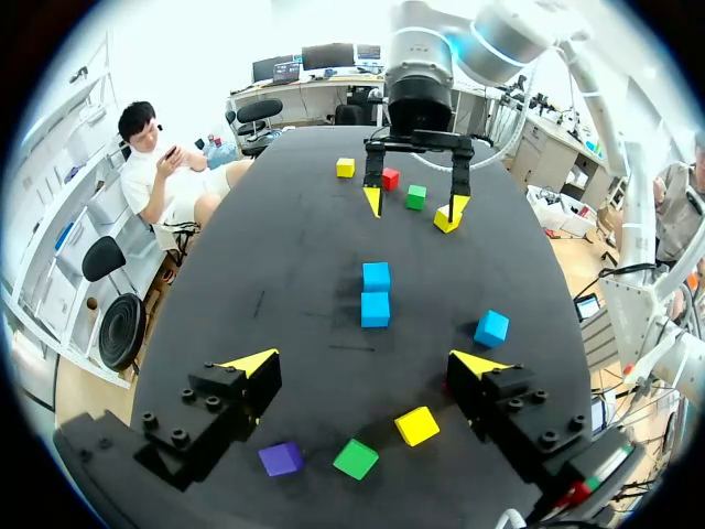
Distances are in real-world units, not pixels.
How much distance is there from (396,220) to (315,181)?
0.20 metres

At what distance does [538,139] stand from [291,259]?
2046mm

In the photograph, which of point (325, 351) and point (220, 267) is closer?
point (325, 351)

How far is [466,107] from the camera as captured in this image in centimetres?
210.4

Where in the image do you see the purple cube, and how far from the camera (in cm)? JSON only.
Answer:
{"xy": [280, 460], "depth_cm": 14.9}

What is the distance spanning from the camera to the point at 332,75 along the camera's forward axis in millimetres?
1821

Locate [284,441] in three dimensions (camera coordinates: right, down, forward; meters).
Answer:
(-0.082, 0.179, 0.183)

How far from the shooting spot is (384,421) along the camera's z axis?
0.20m

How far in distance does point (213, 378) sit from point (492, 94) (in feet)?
9.19

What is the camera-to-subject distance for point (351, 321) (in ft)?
0.89

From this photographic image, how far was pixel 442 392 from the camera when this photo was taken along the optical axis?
0.22m

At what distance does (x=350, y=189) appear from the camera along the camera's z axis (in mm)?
425

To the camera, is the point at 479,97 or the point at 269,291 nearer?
the point at 269,291

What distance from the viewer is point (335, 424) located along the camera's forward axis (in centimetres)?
19.9

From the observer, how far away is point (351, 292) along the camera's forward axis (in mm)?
293

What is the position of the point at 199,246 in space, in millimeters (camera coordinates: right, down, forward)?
(-294, -42, 342)

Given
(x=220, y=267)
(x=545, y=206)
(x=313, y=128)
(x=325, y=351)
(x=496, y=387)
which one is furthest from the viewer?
(x=545, y=206)

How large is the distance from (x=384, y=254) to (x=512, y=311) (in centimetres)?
20.4
